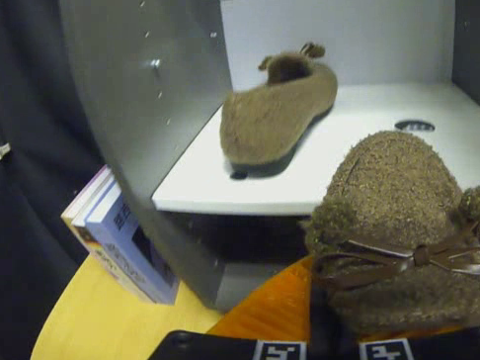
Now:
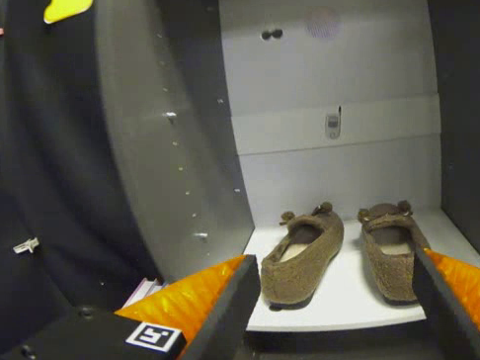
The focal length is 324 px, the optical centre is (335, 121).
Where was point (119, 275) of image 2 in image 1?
[84, 174]
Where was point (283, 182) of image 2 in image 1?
[269, 27]
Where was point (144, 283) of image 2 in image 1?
[108, 168]
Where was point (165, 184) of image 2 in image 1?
out of view
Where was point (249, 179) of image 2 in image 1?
[231, 33]
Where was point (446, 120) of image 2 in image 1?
out of view
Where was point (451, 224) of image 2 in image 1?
[462, 93]
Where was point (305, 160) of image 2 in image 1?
[297, 10]
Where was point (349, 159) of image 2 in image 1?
[347, 10]
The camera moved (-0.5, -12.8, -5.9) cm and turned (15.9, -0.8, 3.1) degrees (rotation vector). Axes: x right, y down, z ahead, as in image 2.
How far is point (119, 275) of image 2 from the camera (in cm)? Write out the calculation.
Same point in image 1: (84, 174)
Lens distortion: too large to triangulate
Depth by eye ≈ 67.2 cm
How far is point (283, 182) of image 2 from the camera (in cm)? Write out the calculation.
Same point in image 1: (269, 27)
Lens distortion: too large to triangulate
Depth by eye ≈ 54.0 cm
